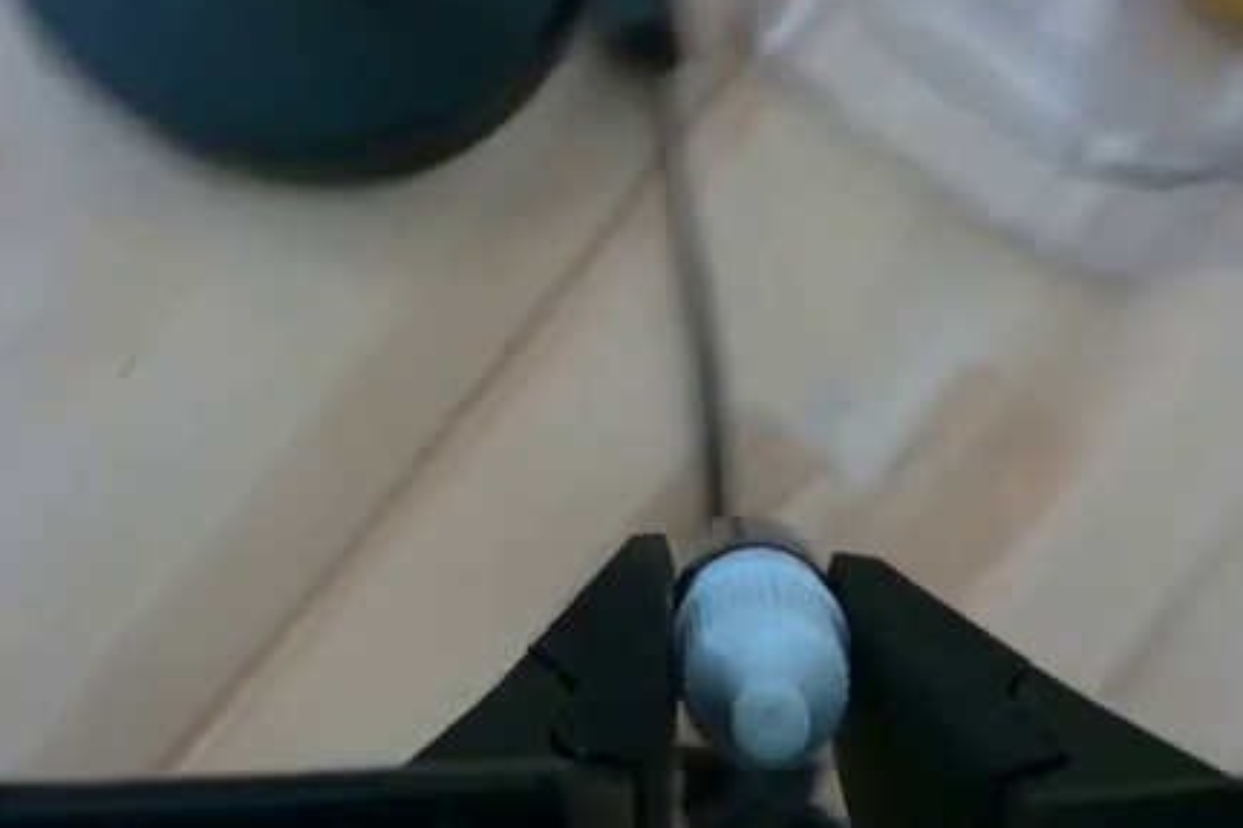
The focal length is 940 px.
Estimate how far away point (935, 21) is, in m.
0.269
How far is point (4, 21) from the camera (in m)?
0.258
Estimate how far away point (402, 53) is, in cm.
24.1
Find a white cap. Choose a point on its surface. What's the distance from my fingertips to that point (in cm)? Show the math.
Where the fingertips would meet: pixel (761, 585), depth ≈ 11.0 cm
White cap: pixel (759, 627), depth ≈ 8.4 cm
Ahead = object depth − fingertip depth = 8.4 − 11.0 = -2.6 cm
Right of the fingertips ≈ -0.2 cm
Down from the fingertips ≈ -0.1 cm
Straight-line distance = √(ahead² + right² + down²) = √((-2.6)² + (-0.2)² + (-0.1)²) = 2.6 cm
